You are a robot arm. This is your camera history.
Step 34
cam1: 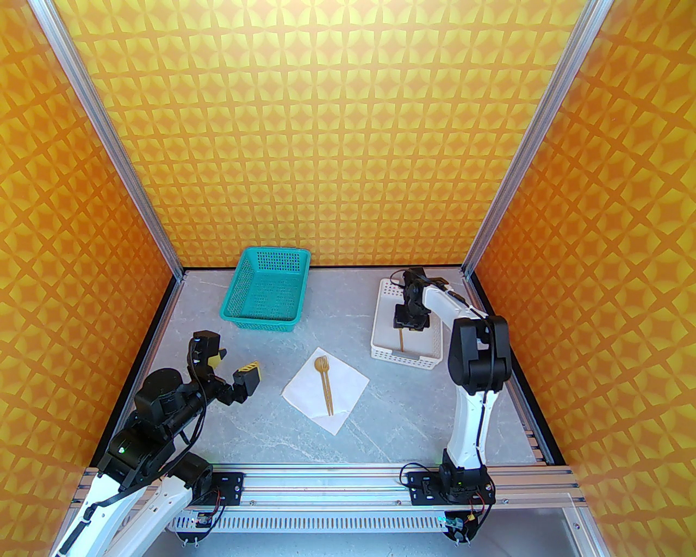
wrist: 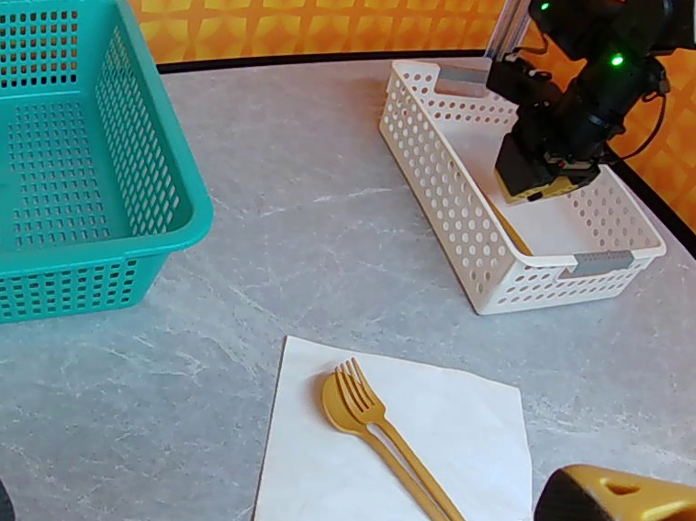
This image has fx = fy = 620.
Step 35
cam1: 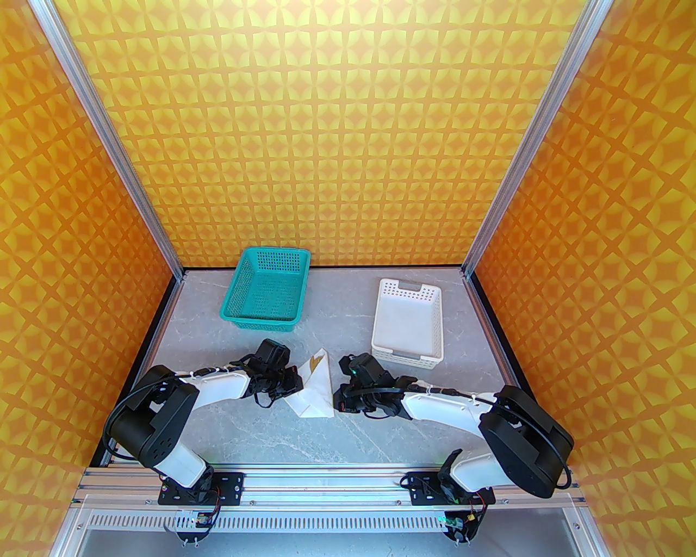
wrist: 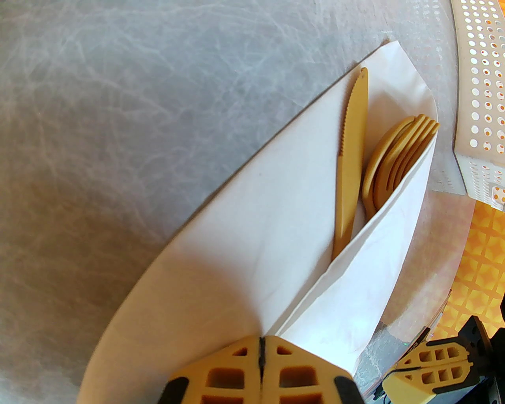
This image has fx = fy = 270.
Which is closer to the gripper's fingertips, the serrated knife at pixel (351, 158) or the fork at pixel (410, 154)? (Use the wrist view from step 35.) serrated knife
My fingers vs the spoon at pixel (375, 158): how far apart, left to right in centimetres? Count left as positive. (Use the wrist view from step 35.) -5.4
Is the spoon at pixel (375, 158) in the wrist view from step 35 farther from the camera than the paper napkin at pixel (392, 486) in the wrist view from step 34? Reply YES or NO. NO.
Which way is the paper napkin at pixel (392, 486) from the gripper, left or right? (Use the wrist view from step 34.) right
